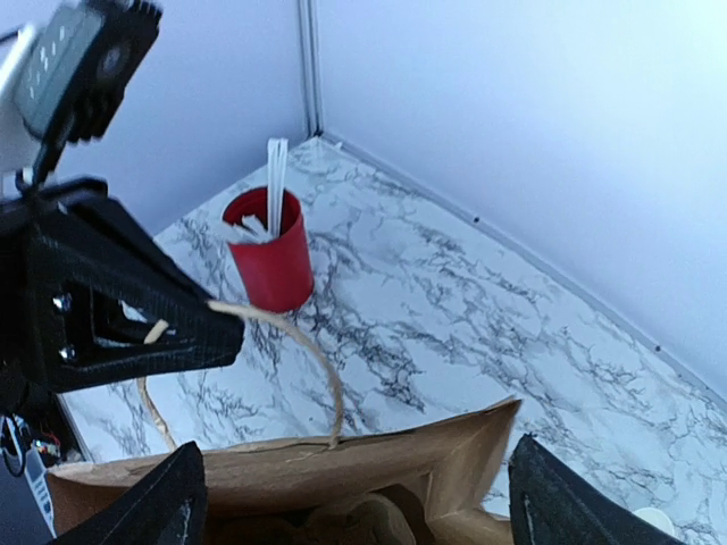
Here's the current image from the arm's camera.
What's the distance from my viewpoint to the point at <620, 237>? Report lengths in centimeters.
Roughly 49.9 cm from the viewpoint.
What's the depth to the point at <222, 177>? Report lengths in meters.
It's about 0.782 m away.
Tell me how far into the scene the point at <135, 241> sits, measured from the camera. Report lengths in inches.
4.9 in, roughly.
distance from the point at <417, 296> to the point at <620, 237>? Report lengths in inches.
About 13.1 in, straight-line.
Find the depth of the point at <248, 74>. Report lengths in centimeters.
Depth: 68.2 cm.
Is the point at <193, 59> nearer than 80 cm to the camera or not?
yes
